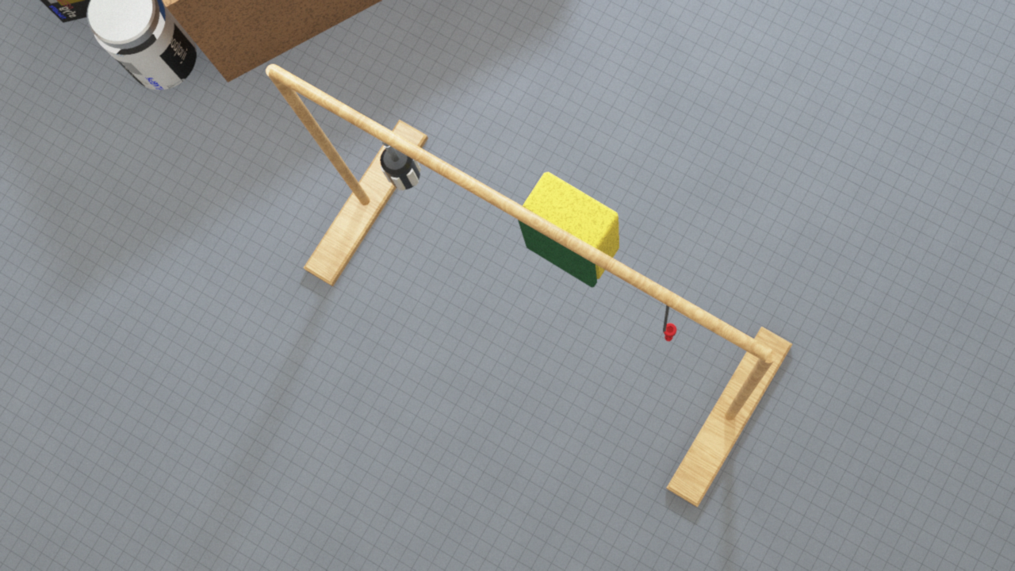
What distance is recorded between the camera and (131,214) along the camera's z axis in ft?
3.999

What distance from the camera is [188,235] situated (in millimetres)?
1210

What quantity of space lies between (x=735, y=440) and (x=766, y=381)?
0.187ft

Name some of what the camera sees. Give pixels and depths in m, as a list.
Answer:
- jar (143, 40): 1.144 m

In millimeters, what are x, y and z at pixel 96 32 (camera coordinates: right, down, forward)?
(-352, -216, 1137)

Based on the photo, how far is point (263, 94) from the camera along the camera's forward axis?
123.2 centimetres

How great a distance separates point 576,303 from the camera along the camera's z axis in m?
1.165

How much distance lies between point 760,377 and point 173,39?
622 millimetres

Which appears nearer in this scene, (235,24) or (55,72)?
(235,24)

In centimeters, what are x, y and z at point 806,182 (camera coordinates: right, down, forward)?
(26.2, -9.0, 116.9)

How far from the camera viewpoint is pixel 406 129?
1200 mm

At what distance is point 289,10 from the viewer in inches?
46.21

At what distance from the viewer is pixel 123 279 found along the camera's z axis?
1206 millimetres

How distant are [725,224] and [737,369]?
0.130 m

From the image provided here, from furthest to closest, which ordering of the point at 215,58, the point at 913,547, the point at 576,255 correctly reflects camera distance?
the point at 215,58 > the point at 913,547 > the point at 576,255

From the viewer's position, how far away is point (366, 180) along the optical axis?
1193 millimetres

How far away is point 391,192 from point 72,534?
0.409 m

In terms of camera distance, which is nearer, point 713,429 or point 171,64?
point 713,429
